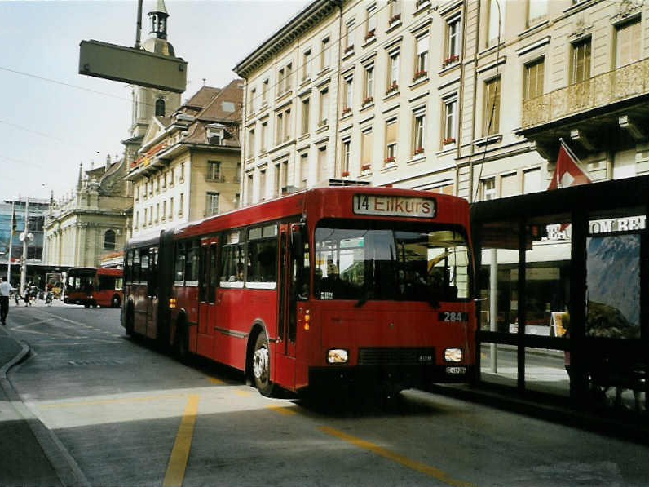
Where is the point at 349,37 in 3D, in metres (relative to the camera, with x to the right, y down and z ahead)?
(0.52, -4.31, 17.01)

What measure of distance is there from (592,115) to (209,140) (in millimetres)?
8707

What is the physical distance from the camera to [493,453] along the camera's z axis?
7.29 m

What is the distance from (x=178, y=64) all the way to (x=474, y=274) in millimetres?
4203

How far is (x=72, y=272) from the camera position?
1753 inches

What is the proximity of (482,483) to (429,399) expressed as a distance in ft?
16.1

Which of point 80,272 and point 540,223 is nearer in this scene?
point 540,223

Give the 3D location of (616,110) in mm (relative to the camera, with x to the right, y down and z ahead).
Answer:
(6293, -2862, 17512)

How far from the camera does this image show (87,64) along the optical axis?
8.67 meters

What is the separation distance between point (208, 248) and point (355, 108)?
409cm

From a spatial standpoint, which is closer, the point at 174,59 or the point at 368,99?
the point at 174,59

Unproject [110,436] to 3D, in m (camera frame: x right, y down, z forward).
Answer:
(-2.08, 1.87, 7.84)

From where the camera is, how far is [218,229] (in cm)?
1304

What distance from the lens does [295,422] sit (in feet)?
28.4

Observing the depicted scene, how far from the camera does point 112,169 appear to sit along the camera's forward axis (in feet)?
43.6

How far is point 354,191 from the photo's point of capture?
29.8 feet

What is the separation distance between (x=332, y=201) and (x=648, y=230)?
135 inches

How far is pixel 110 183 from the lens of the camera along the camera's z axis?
52.1 feet

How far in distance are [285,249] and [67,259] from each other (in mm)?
9407

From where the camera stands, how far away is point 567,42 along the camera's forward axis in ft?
70.2

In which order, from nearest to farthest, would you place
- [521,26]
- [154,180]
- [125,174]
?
[125,174] → [154,180] → [521,26]

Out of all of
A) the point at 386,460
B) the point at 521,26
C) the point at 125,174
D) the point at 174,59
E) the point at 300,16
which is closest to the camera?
the point at 386,460
